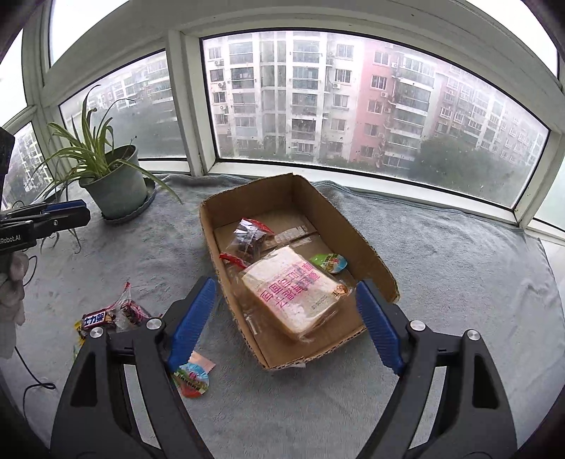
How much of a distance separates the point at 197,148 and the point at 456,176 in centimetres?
58.1

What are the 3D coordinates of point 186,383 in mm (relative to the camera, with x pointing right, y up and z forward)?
(-106, -175, 173)

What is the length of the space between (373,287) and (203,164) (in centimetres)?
44.1

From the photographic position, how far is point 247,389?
0.186 meters

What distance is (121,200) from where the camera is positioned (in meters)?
0.342

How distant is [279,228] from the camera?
0.350 meters

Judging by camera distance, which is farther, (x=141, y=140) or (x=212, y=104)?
(x=141, y=140)

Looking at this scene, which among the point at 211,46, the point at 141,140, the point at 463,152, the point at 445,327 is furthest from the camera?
the point at 141,140

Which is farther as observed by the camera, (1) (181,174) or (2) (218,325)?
(1) (181,174)

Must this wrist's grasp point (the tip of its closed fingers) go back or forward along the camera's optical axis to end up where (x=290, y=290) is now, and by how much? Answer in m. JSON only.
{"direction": "forward", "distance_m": 0.098}

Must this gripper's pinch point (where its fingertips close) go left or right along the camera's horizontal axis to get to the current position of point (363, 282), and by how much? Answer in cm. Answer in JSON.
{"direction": "right", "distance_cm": 3.9}

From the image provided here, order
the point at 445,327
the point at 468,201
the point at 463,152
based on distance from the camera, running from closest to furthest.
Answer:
the point at 445,327 → the point at 463,152 → the point at 468,201

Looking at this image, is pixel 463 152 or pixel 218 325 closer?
pixel 218 325

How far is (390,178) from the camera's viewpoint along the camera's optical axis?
42.4 cm

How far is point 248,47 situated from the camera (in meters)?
0.290

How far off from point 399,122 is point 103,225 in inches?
25.56

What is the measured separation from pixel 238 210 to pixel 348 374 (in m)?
0.288

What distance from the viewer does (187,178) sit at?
44.4 centimetres

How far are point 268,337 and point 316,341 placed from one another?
0.057m

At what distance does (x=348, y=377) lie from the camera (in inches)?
7.62

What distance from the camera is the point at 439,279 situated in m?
0.276

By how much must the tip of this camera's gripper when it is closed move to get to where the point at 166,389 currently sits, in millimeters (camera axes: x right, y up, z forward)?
(-34, -10, -88)

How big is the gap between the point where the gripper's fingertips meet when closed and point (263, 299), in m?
0.104

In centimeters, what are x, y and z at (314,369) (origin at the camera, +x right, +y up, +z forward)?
(3.5, -16.4, 20.4)

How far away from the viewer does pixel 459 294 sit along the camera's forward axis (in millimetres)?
252

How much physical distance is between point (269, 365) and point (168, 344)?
0.616ft

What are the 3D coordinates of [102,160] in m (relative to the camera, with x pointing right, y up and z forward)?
(-0.364, 0.128, 0.311)
